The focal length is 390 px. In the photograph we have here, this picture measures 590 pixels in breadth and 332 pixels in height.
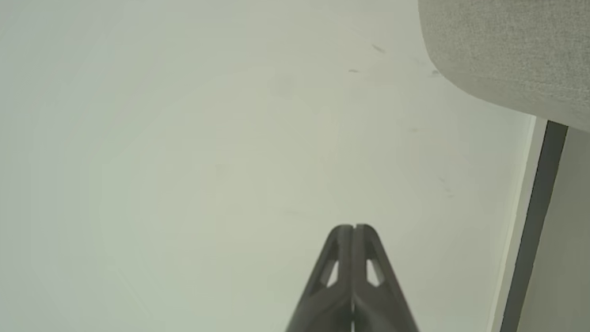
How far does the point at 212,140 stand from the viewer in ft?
2.089

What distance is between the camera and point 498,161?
62.1 centimetres

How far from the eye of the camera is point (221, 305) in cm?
73.2

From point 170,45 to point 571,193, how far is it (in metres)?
0.686

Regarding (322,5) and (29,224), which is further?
(29,224)

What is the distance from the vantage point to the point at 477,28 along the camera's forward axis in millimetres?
284

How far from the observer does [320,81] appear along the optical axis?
60.0 centimetres

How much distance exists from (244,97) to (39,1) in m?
0.276

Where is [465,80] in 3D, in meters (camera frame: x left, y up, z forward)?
(-0.165, 0.085, 0.371)

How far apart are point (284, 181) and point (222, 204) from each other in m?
0.110

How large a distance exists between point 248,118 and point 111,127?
7.80 inches

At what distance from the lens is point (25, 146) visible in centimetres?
64.6

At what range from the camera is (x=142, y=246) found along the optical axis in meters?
0.697

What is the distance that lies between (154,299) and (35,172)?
0.275 meters

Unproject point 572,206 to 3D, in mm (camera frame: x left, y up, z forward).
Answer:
(-489, -64, 609)

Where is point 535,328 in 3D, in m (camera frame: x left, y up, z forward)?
(-0.500, -0.336, 0.702)

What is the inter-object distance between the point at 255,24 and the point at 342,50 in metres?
0.123

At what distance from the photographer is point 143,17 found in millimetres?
588

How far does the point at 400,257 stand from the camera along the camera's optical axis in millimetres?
681

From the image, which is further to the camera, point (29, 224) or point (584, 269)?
point (29, 224)
